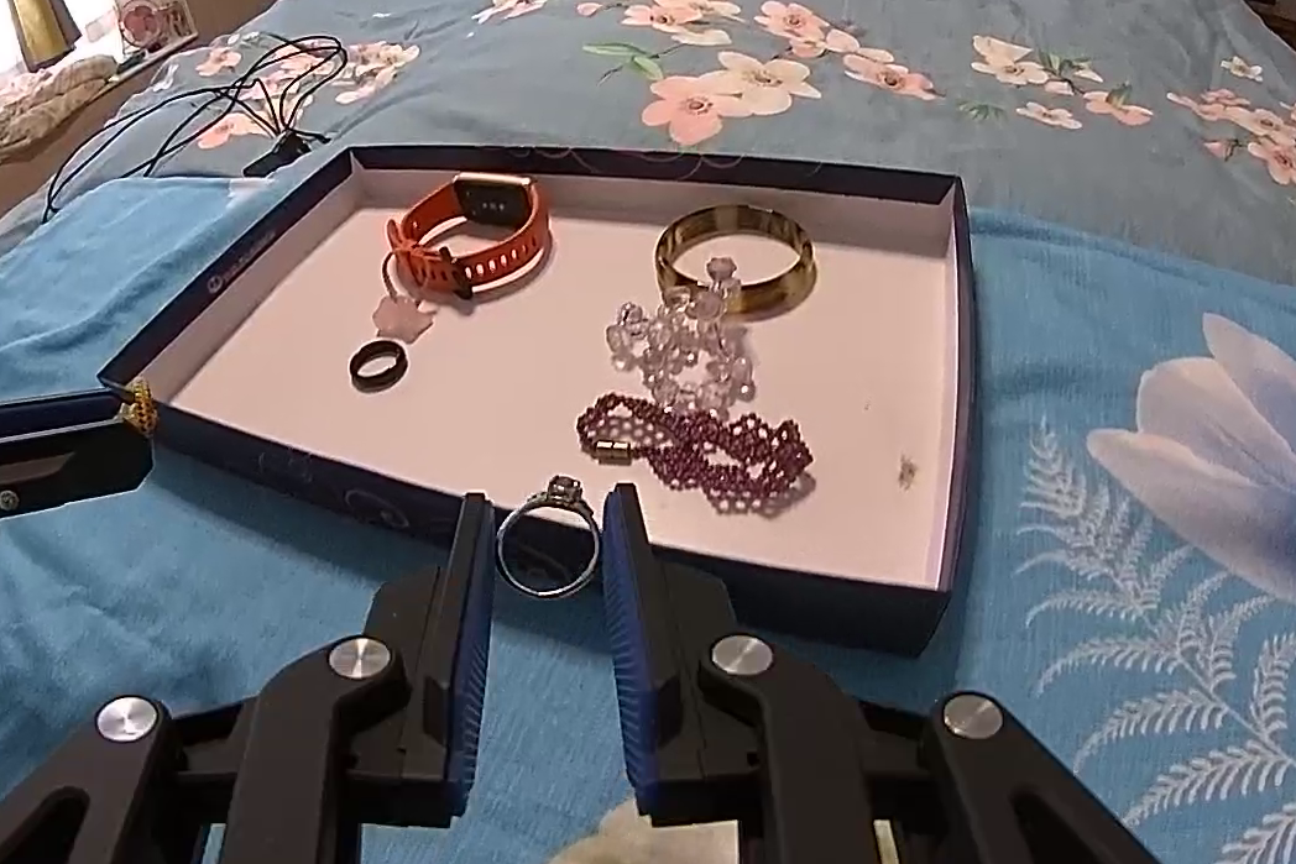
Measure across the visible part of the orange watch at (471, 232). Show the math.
Actual size ≈ 6.7 cm
Edge pixels: (401, 268), (543, 197)
Size in pixels = sqrt((543 - 401)^2 + (268 - 197)^2) = 159 px
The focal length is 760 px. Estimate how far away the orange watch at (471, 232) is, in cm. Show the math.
Distance = focal length * actual size / size in pixels = 760 * 6.7 / 159 = 32.0 cm
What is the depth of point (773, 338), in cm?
25.6
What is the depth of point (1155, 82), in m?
0.558
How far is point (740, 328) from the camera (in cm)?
26.2
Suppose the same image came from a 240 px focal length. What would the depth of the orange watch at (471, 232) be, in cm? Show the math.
Distance = focal length * actual size / size in pixels = 240 * 6.7 / 159 = 10.1 cm
